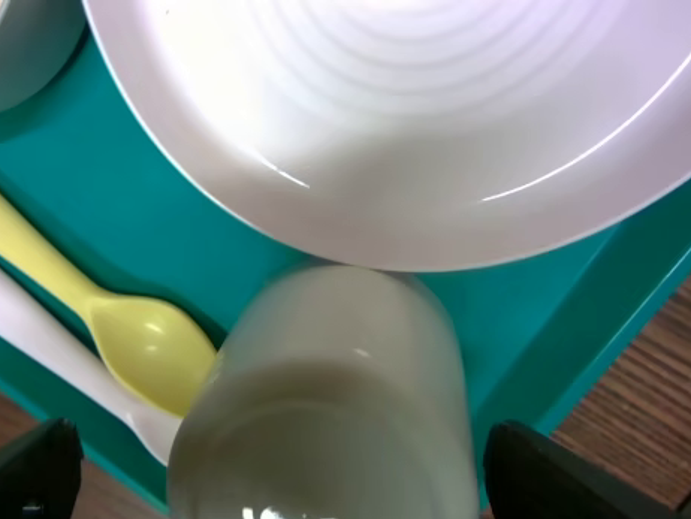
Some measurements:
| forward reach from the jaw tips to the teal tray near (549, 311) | 2.5in |
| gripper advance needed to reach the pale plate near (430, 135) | 3.3in |
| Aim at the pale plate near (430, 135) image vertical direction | up |
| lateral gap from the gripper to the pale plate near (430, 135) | right: 1.8in |
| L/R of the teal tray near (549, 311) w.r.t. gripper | right |
